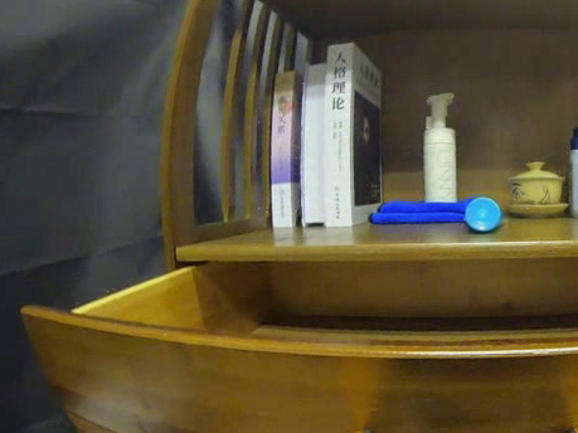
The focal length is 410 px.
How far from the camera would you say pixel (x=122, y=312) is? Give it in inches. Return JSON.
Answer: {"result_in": 11.6}
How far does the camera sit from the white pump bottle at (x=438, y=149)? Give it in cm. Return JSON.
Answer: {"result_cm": 51.5}
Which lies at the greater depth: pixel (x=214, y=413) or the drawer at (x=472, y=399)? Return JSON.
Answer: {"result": "pixel (x=214, y=413)"}
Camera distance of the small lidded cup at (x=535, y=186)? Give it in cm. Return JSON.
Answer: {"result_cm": 44.9}
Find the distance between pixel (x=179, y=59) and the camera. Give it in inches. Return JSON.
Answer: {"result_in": 15.1}
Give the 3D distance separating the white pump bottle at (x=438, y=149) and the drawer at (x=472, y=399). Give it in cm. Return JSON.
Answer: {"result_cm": 45.3}
